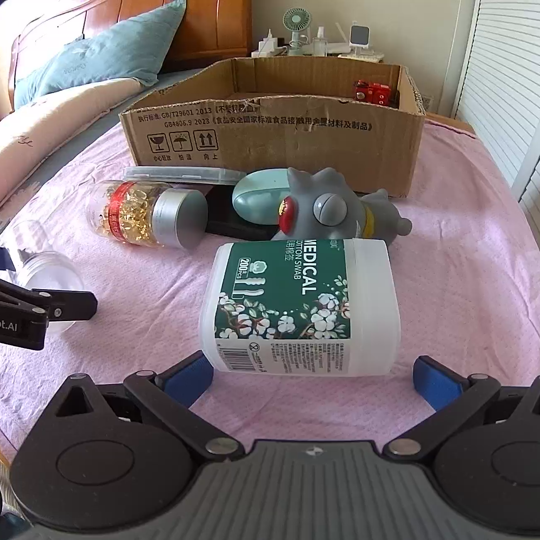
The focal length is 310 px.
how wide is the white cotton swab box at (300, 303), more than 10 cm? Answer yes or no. No.
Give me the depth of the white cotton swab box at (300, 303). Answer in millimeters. About 127 mm.
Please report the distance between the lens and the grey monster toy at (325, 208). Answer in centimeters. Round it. About 16 cm.
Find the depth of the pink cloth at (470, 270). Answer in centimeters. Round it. About 20 cm.
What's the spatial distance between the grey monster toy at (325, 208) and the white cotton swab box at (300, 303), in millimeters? About 58 mm.
